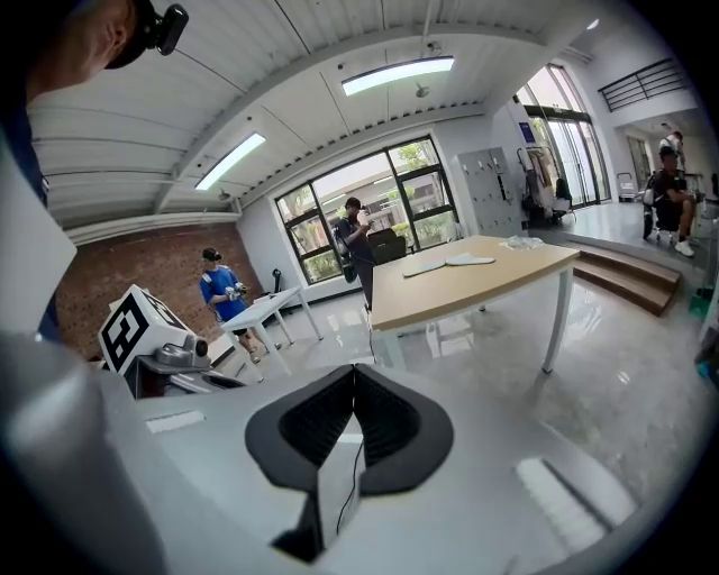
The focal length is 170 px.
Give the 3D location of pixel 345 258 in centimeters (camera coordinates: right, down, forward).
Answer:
(-15.6, -31.3, 230.8)

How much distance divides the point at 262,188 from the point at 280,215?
703 mm

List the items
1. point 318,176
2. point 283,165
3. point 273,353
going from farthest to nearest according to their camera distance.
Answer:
point 318,176, point 283,165, point 273,353

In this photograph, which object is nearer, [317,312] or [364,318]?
[364,318]

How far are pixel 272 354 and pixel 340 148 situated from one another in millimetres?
3257

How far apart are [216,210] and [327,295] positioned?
314.1 cm

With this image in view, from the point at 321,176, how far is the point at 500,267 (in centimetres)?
353.3

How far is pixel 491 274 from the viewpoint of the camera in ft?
1.913

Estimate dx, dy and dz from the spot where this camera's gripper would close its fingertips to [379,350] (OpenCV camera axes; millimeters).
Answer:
(218, 603, 1416)

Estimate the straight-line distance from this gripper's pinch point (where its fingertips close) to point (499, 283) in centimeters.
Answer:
65.0

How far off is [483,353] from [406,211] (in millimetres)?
2774

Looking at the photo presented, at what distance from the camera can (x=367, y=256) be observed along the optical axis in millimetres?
2130

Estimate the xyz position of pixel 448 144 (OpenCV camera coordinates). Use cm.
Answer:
(163.4, -243.9, 229.4)

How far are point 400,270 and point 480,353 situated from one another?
863 mm

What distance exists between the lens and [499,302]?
4.663 ft

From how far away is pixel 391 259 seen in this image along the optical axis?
2.073 meters

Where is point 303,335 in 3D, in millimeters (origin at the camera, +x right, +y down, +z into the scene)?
(-786, 800, 2394)

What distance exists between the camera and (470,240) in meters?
1.190

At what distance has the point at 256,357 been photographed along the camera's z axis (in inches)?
78.01

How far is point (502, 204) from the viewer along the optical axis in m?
2.086

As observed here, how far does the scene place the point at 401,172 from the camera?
9.443ft

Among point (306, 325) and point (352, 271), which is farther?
point (306, 325)

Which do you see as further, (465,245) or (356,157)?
(356,157)

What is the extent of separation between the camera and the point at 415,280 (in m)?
0.843

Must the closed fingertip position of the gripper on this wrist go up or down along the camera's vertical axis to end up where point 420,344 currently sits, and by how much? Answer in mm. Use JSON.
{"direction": "down", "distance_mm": 505}

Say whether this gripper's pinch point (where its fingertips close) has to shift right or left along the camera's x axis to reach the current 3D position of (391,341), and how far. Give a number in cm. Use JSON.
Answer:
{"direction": "right", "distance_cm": 13.8}

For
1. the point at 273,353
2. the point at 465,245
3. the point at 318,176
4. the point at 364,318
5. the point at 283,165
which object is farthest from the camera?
the point at 318,176
